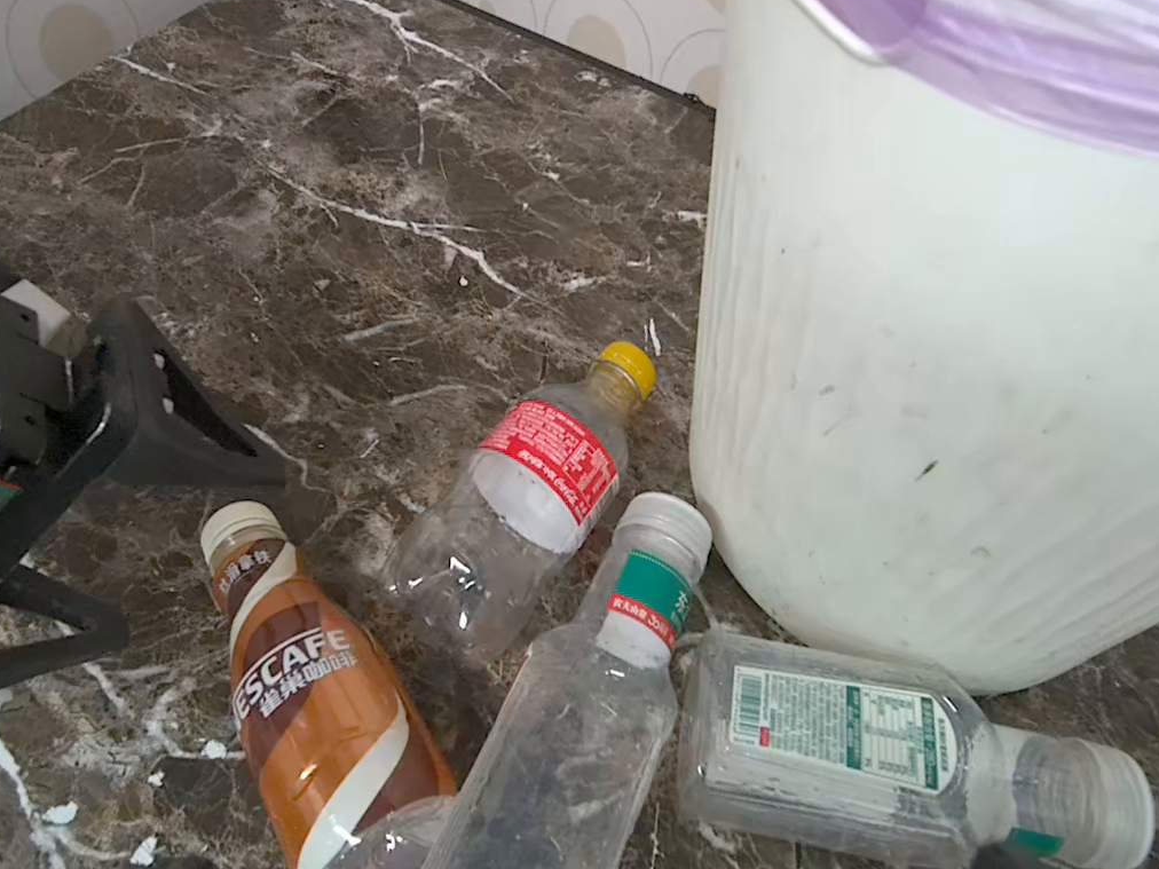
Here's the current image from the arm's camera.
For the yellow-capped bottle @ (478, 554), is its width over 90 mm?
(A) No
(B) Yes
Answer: (A) No
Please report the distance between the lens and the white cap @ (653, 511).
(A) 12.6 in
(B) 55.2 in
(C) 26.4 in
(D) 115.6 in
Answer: (A) 12.6 in
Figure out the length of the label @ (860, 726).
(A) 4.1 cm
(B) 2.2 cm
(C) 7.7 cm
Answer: (C) 7.7 cm
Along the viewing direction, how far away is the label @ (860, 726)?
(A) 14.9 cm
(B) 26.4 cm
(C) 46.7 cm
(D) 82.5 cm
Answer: (B) 26.4 cm
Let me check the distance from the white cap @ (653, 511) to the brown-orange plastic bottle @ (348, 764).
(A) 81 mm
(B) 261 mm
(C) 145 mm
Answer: (C) 145 mm
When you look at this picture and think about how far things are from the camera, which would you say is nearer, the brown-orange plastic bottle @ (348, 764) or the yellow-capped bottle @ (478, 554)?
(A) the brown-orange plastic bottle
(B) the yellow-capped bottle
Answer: (A) the brown-orange plastic bottle
